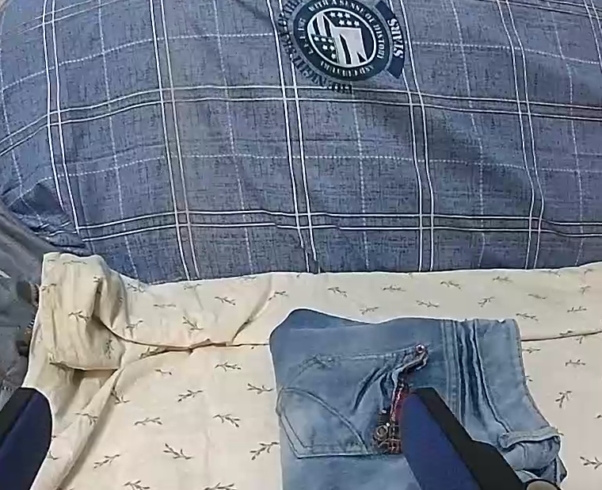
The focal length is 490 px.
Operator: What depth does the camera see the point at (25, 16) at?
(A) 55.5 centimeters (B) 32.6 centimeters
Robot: (A)
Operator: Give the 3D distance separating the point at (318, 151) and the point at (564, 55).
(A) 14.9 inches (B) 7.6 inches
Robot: (A)
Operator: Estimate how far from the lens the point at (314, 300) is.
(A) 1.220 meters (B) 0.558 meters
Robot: (B)
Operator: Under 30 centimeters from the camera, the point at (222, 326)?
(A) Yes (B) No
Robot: (B)
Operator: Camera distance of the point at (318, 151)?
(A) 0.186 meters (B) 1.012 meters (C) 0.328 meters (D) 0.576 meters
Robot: (D)
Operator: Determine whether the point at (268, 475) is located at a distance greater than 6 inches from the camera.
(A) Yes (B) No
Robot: (A)
